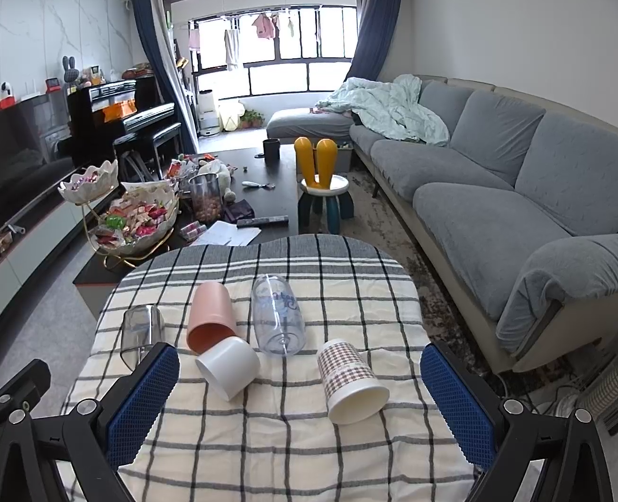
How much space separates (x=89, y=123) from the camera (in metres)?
1.749

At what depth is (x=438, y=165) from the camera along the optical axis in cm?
131.9

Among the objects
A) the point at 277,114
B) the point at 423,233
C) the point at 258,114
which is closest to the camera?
the point at 423,233

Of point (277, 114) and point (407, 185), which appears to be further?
point (277, 114)

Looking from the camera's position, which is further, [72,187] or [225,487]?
[72,187]

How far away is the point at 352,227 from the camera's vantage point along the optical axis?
65.12 inches

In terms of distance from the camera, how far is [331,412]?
0.935 feet

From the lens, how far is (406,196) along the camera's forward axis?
4.143 ft

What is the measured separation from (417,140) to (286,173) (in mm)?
1032

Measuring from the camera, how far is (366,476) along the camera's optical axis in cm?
24.8

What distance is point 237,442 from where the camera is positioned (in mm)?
287

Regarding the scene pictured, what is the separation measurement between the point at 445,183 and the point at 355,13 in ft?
13.350

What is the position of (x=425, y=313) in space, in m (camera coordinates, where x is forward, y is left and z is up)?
(1.115, -0.481, -0.251)

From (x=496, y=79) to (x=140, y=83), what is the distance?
3483mm

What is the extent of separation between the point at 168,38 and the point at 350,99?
91.19 inches

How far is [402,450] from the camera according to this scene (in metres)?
0.272

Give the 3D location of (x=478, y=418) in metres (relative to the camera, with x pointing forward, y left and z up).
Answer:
(0.063, -0.049, -0.047)
